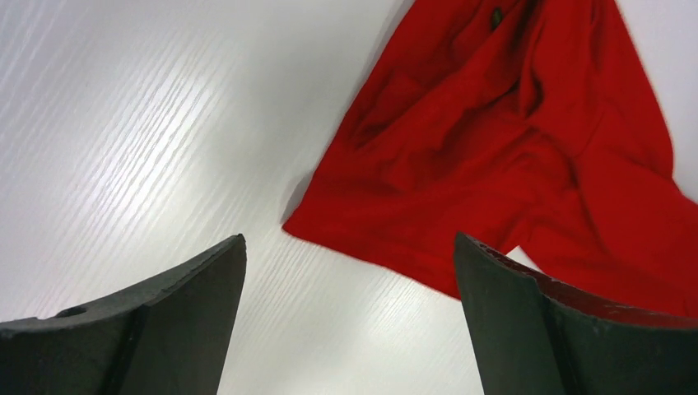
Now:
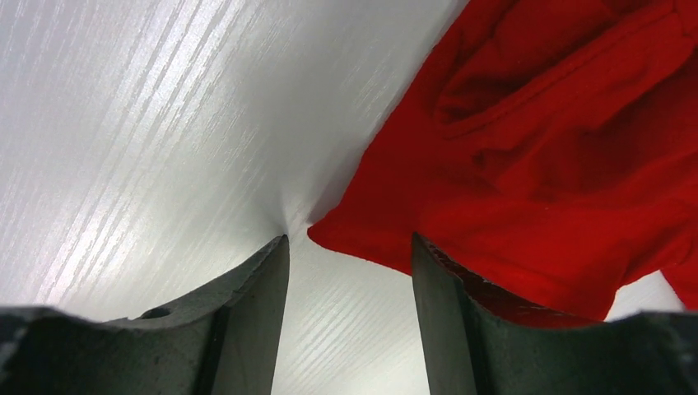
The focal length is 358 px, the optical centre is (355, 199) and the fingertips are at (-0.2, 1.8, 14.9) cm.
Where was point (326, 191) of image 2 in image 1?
[291, 201]
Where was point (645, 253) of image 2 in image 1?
[503, 235]
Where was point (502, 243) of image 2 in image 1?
[409, 233]
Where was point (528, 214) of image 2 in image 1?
[420, 210]
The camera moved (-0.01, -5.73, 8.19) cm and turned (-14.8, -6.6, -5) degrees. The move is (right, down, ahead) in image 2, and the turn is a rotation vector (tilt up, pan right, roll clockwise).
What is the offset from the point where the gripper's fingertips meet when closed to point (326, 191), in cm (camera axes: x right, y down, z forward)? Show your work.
In image 1: (291, 201)
Lens distortion: small
Corrected for the turn = (291, 201) rotated by (14.8, 6.6, 5) degrees = (336, 103)
Shift in y = 103 - 191 = -88 px
Pixels from centre = 103 - 199 = -96 px
Depth = (focal length * move down - pixels from centre * move ahead) / shift = (358 * (-5.73) - (-96) * 8.19) / (-88) = (-2051.34 - (-786.24)) / (-88) = -1265.1 / (-88) = 14.4 cm
Right of the camera = (x - centre x) * depth / focal length = (326 - 355) * 14.4 / 358 = -1.2 cm
Down from the camera = (y - centre y) * depth / focal length = (191 - 199) * 14.4 / 358 = -0.3 cm
Offset = (right, down, depth) - fingertips = (-1.2, -0.3, 14.4) - (-0.2, 1.8, 14.9) = (-1.0, -2.1, -0.5) cm
Is that point where the fingertips would close? no
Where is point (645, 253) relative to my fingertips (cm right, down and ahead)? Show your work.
In image 1: (503, 235)
Lens distortion: small
Corrected for the turn = (503, 235) rotated by (14.8, 6.6, 5) degrees = (555, 157)
Shift in y = 157 - 253 = -96 px
Pixels from centre = 157 - 199 = -42 px
Depth = (focal length * move down - pixels from centre * move ahead) / shift = (358 * (-5.73) - (-42) * 8.19) / (-96) = (-2051.34 - (-343.98)) / (-96) = -1707.36 / (-96) = 17.8 cm
Right of the camera ~ 14.7 cm
Down from the camera ~ 2.8 cm
Offset = (right, down, depth) - fingertips = (14.7, 2.8, 17.8) - (-0.2, 1.8, 14.9) = (14.9, 1.0, 2.9) cm
Is that point where the fingertips would close? no
